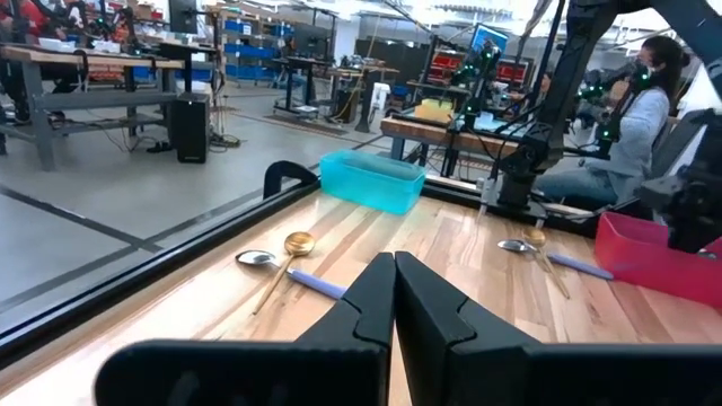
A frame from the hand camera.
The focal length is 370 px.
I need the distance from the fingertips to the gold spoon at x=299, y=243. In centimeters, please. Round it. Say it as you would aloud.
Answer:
Thirty-eight centimetres.
